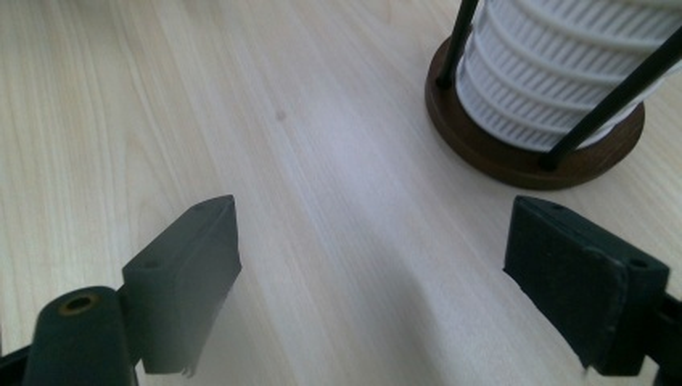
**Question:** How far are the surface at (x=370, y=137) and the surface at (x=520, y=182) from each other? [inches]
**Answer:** 3.0 in

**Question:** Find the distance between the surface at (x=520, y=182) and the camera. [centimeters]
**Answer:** 16.6 cm

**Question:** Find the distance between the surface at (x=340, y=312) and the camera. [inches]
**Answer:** 5.9 in

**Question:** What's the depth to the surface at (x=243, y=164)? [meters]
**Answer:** 0.180 m

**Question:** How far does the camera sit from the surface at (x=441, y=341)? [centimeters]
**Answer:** 14.5 cm

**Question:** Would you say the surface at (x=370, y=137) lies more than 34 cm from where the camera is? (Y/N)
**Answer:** N

